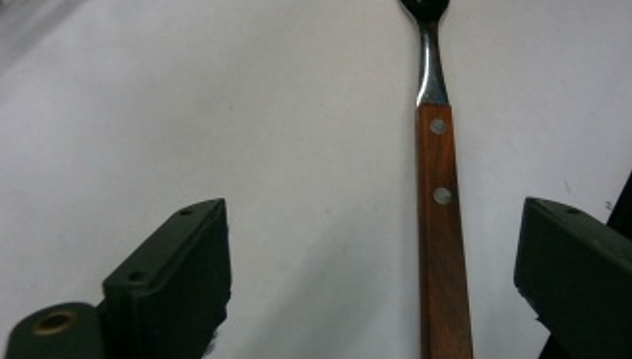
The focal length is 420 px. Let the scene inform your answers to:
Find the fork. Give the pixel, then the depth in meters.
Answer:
(439, 216), 0.143 meters

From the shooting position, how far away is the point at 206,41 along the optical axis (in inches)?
7.01

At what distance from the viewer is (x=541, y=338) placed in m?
0.138

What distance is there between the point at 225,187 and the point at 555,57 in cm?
14.7

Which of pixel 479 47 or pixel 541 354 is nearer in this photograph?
pixel 541 354

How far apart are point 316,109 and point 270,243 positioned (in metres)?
0.056

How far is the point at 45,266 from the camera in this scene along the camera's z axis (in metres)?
0.149

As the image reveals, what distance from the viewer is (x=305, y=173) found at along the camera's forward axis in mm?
159

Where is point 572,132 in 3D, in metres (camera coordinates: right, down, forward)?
(0.103, -0.019, 0.163)

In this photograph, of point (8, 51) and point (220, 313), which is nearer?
point (220, 313)

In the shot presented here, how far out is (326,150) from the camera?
0.162m

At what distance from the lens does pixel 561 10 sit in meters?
0.182

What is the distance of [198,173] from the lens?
15.9 centimetres

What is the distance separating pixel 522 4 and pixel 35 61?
0.206 m

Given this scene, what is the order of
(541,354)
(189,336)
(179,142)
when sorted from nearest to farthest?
(189,336), (541,354), (179,142)

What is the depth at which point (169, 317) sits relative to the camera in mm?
67

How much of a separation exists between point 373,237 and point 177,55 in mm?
108

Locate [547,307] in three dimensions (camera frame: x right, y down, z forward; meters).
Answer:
(0.050, 0.028, 0.087)
